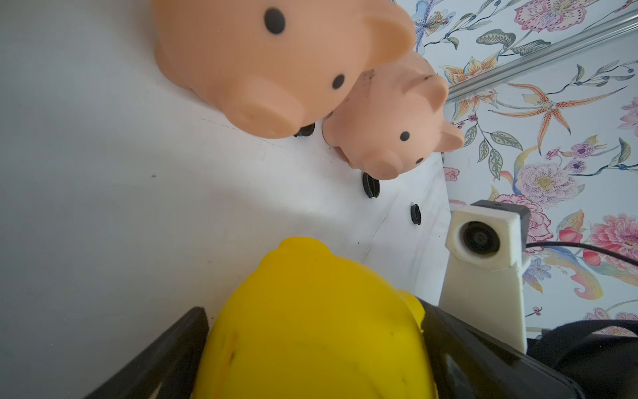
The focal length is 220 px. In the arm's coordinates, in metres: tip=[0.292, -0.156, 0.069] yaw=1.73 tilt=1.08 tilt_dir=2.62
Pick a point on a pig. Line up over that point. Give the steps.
Pig: at (386, 128)
Where the gripper would land: (240, 306)
Gap right in the picture ≈ 0.076 m
Gap up in the picture ≈ 0.119 m
Picture right, in the arm's axes = (cos(yaw), sin(yaw)) = (cos(1.73), sin(1.73)) = (-0.159, 0.987)
Picture up, in the arm's axes = (-sin(yaw), cos(yaw)) = (-0.987, -0.159)
Move = gap right * picture right + gap up * picture up = 0.076 * (-0.159, 0.987) + 0.119 * (-0.987, -0.159) = (-0.130, 0.056) m
Goal = tip + move = (0.292, -0.156) + (-0.130, 0.056) = (0.162, -0.100) m
Distance to move = sqrt((-0.130)^2 + 0.056^2) = 0.142 m
Lined up to begin with (within 0.02 m)? 0.142 >= 0.02, so no
